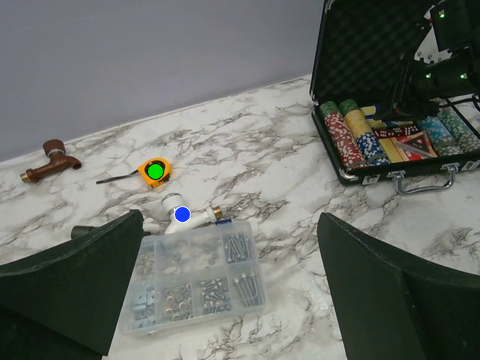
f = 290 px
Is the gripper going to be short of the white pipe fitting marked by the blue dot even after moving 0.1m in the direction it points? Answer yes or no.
Yes
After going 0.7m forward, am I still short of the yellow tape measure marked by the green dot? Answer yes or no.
No
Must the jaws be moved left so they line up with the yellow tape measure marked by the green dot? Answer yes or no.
Yes
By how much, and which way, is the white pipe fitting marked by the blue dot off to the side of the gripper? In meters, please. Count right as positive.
-0.094
